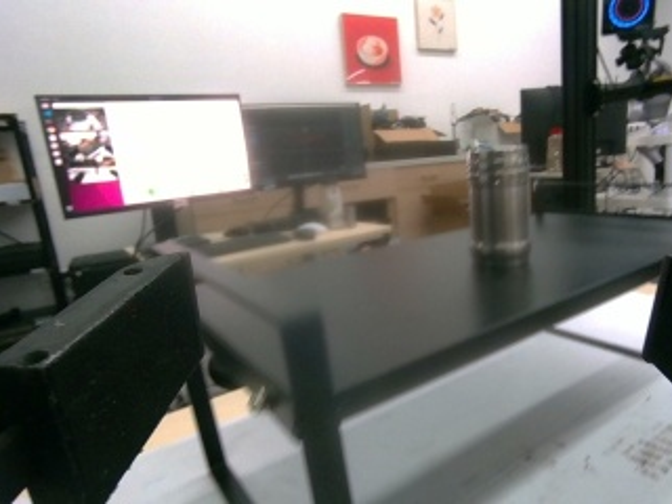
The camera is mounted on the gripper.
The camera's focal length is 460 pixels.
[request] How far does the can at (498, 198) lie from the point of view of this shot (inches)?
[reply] It's roughly 11.4 in from the lens.
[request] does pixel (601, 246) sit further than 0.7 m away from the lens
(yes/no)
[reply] no
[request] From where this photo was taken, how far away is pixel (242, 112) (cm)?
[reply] Depth: 167.6 cm.
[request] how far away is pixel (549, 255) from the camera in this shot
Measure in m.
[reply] Close to 0.318 m.
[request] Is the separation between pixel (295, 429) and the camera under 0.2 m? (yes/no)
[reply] yes
